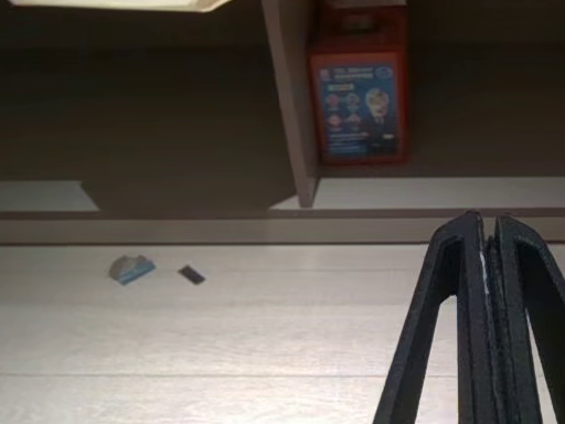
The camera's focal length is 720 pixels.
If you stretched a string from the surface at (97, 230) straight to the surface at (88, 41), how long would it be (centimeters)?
52.4 cm.

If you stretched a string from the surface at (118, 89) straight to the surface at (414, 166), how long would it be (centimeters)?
59.3 cm.

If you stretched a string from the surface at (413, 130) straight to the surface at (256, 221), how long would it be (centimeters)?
30.4 cm.

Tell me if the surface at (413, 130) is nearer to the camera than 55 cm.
Nope.

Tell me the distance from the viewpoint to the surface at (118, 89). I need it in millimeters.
1410 mm.

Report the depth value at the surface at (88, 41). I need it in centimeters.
153.9 cm.

